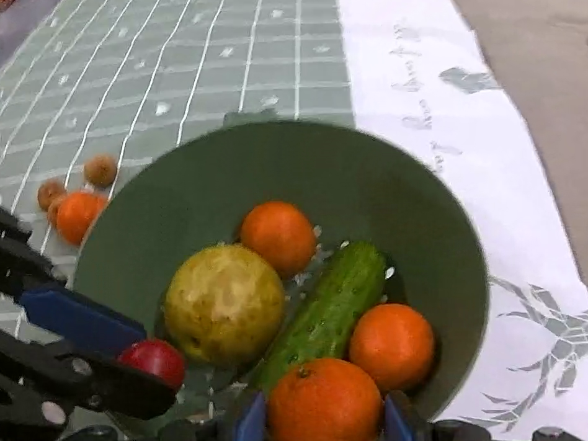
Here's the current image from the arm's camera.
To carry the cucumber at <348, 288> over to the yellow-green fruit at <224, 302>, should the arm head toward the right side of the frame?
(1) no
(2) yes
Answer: (1)
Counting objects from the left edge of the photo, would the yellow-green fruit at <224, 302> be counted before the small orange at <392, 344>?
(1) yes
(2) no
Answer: (1)
